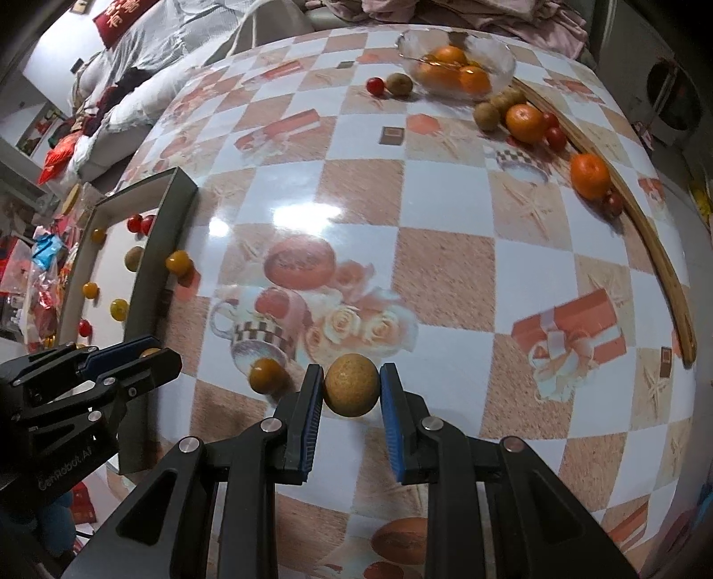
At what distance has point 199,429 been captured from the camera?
0.552 ft

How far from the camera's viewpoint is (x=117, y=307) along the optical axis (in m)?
0.192

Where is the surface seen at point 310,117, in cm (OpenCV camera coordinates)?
(-3.9, -18.8, 22.7)

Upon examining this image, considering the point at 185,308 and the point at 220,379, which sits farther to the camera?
the point at 185,308

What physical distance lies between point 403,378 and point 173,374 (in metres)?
0.133

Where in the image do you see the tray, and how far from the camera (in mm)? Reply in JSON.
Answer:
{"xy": [142, 285], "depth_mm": 182}

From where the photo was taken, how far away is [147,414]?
0.181m

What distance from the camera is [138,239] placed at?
0.235 metres

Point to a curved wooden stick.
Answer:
(642,232)

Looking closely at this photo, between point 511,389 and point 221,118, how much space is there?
1.362 feet

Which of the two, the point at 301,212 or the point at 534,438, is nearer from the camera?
the point at 534,438

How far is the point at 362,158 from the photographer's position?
0.652 feet

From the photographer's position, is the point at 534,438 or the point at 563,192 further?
the point at 563,192

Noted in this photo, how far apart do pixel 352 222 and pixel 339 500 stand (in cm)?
18.4

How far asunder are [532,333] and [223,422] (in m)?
0.213

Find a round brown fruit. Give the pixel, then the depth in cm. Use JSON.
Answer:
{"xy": [351, 391], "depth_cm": 10.4}

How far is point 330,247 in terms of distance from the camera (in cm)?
18.3

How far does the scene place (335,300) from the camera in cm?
17.2

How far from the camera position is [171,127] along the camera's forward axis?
30.7 centimetres

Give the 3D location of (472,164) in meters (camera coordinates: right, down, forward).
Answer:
(0.095, -0.109, 0.179)
